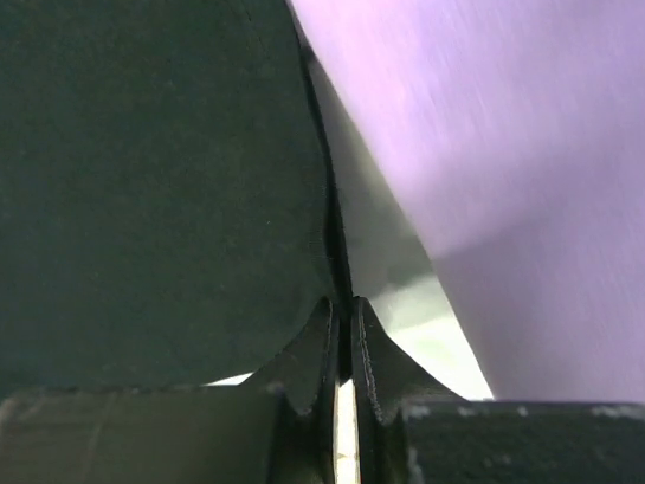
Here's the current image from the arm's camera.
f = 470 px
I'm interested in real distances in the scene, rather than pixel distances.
distance point (x=45, y=68) to point (x=619, y=118)	18.1 centimeters
distance point (x=437, y=103) to point (x=563, y=15)	2.6 centimeters
distance point (x=542, y=428) to point (x=149, y=205)	17.6 centimeters
point (x=542, y=428) distance to camera	3.1 centimeters
